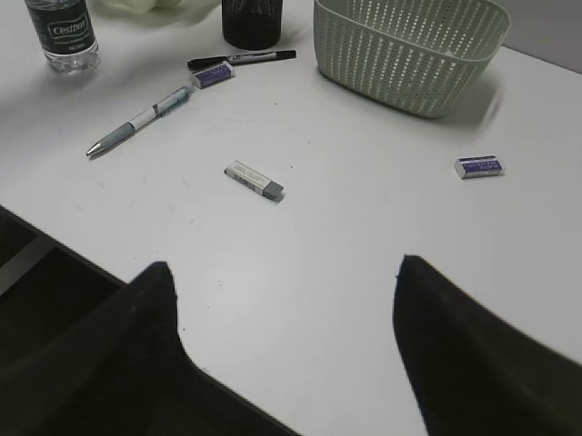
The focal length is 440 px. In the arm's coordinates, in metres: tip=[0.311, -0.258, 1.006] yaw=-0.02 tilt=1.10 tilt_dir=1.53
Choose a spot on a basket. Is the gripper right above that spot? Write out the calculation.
Basket: pixel (406, 54)
Spot straight below the gripper: below the image
Error right in the image: about 0.131 m
Error up in the image: about 0.339 m
Image right, in the arm's axes = (cos(yaw), sin(yaw)) = (cos(-0.02), sin(-0.02)) = (1.000, -0.020)
Image up, in the arm's axes = (-sin(yaw), cos(yaw)) = (0.020, 1.000)
Move = error right * image right + error up * image up = 0.131 * (1.000, -0.020) + 0.339 * (0.020, 1.000) = (0.138, 0.336) m
Goal = tip + move = (0.311, -0.258) + (0.138, 0.336) = (0.449, 0.078) m
Distance to move = sqrt(0.138^2 + 0.336^2) = 0.363 m
Lined up (within 0.02 m)? 0.363 >= 0.02, so no
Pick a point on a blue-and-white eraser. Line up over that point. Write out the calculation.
Blue-and-white eraser: pixel (487, 165)
Spot straight below the gripper: below the image
Error right in the image: about 0.218 m
Error up in the image: about 0.254 m
Image right, in the arm's axes = (cos(yaw), sin(yaw)) = (cos(-0.02), sin(-0.02)) = (1.000, -0.020)
Image up, in the arm's axes = (-sin(yaw), cos(yaw)) = (0.020, 1.000)
Move = error right * image right + error up * image up = 0.218 * (1.000, -0.020) + 0.254 * (0.020, 1.000) = (0.223, 0.250) m
Goal = tip + move = (0.311, -0.258) + (0.223, 0.250) = (0.534, -0.008) m
Distance to move = sqrt(0.223^2 + 0.250^2) = 0.335 m
Lined up before moving (within 0.02 m)? 0.335 >= 0.02, so no
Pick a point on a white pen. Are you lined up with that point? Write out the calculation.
White pen: pixel (178, 97)
Spot straight below the gripper: below the image
Error right in the image: about -0.105 m
Error up in the image: about 0.337 m
Image right, in the arm's axes = (cos(yaw), sin(yaw)) = (cos(-0.02), sin(-0.02)) = (1.000, -0.020)
Image up, in the arm's axes = (-sin(yaw), cos(yaw)) = (0.020, 1.000)
Move = error right * image right + error up * image up = -0.105 * (1.000, -0.020) + 0.337 * (0.020, 1.000) = (-0.098, 0.339) m
Goal = tip + move = (0.311, -0.258) + (-0.098, 0.339) = (0.213, 0.081) m
Distance to move = sqrt((-0.098)^2 + 0.339^2) = 0.353 m
Lined up (within 0.02 m)? 0.353 >= 0.02, so no
